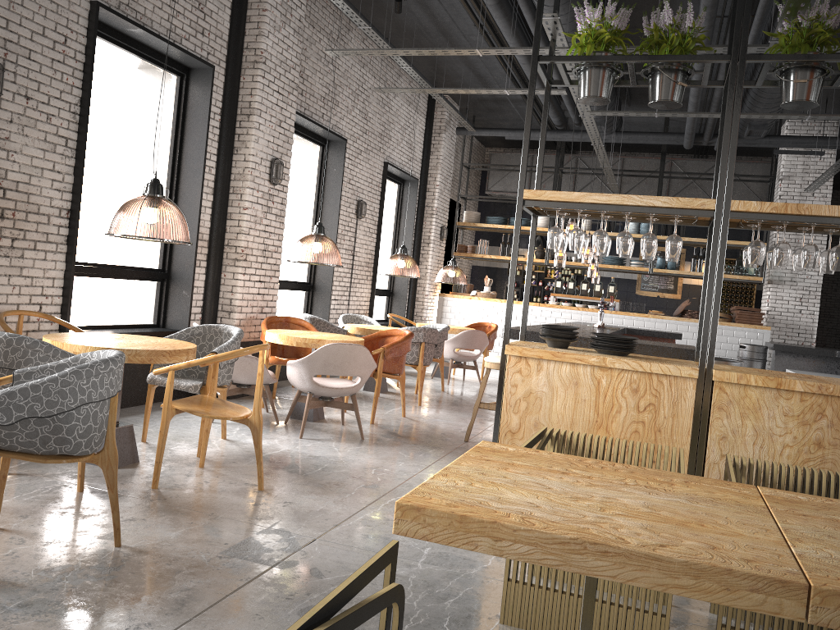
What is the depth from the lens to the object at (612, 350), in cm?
468.4
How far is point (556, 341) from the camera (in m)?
4.780
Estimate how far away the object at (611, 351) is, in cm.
468.5
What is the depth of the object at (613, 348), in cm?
468.5
